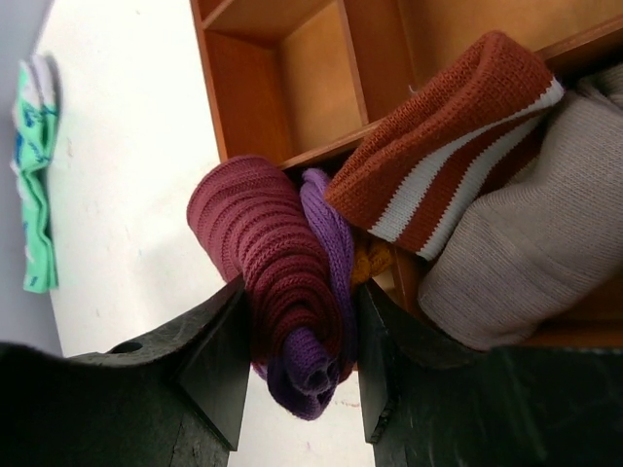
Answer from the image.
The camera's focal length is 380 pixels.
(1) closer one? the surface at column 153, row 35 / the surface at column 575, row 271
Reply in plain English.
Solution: The closer one is the surface at column 575, row 271.
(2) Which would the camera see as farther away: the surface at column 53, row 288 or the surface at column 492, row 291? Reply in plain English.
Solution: The farther one is the surface at column 53, row 288.
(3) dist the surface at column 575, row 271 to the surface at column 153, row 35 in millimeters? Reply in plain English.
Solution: That's roughly 346 millimetres.
